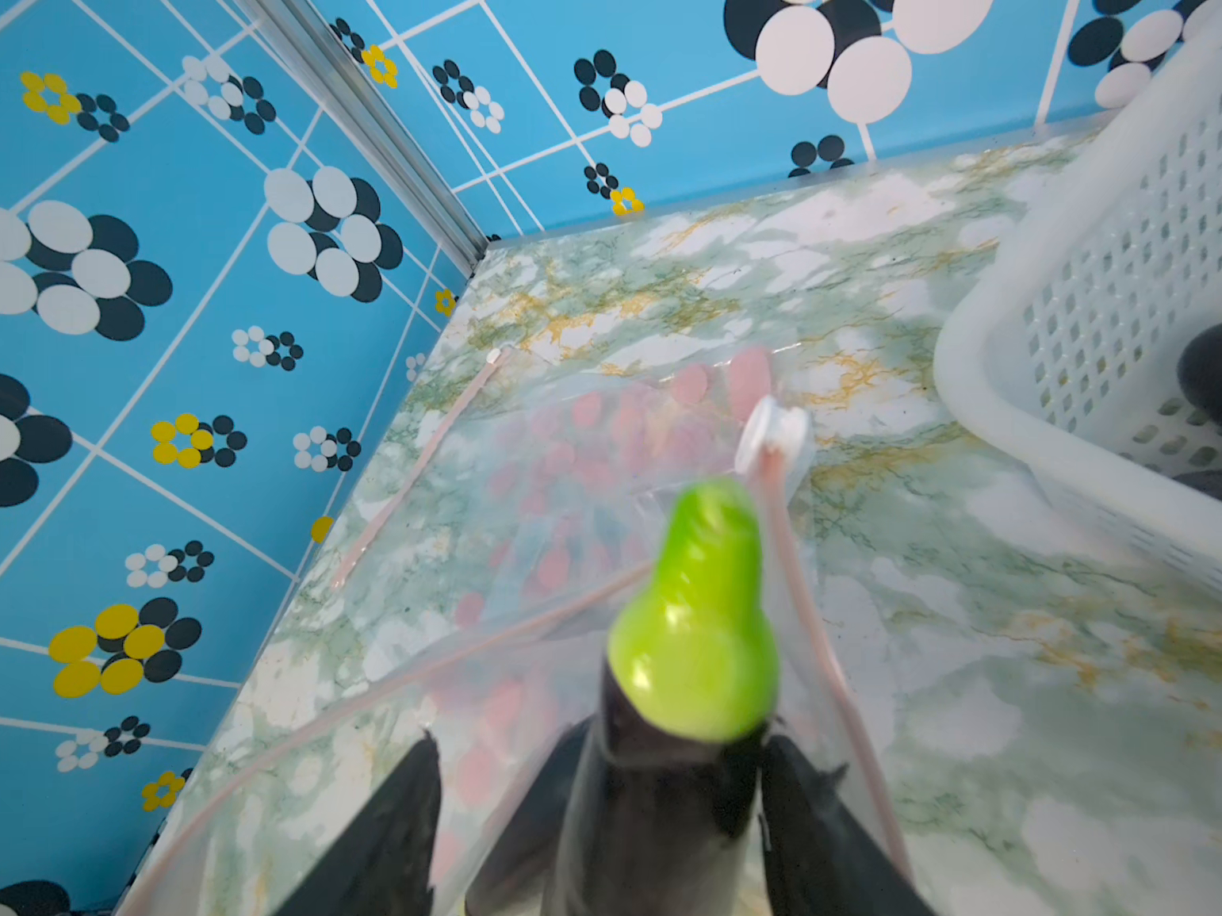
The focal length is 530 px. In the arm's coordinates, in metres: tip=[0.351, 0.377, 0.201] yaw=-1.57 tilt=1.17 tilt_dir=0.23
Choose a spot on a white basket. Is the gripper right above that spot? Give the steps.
White basket: at (1161, 246)
Where the gripper would land: (589, 768)
Offset right in the picture ~ 0.198 m
Offset up in the picture ~ 0.186 m
Picture right, in the arm's axes = (cos(yaw), sin(yaw)) = (cos(-1.57), sin(-1.57)) = (0.001, -1.000)
Picture up, in the arm's axes = (-sin(yaw), cos(yaw)) = (1.000, 0.001)
Move = offset right * picture right + offset up * picture up = 0.198 * (0.001, -1.000) + 0.186 * (1.000, 0.001) = (0.186, -0.198) m
Target = tip + move = (0.351, 0.377) + (0.186, -0.198) = (0.537, 0.179) m
Distance to move = sqrt(0.186**2 + (-0.198)**2) = 0.272 m
Lined up (within 0.02 m)? 0.272 >= 0.02, so no
